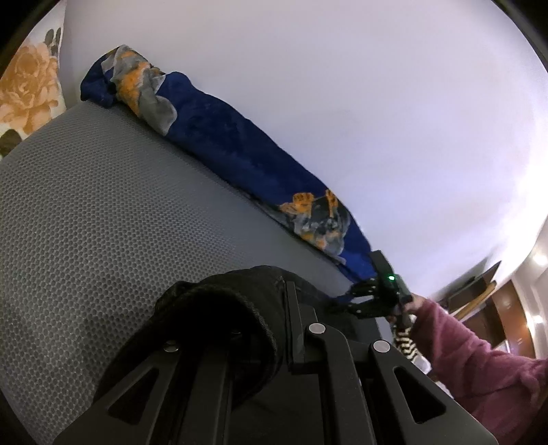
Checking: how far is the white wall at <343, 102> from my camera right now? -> Around 0.372 metres.
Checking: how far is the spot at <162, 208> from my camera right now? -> Around 0.240 metres.
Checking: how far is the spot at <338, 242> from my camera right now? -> Around 0.517 metres.
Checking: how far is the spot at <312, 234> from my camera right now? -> Around 0.491 metres.
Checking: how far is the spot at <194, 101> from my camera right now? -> Around 0.276 metres.
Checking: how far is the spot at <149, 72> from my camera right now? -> Around 0.225 metres.
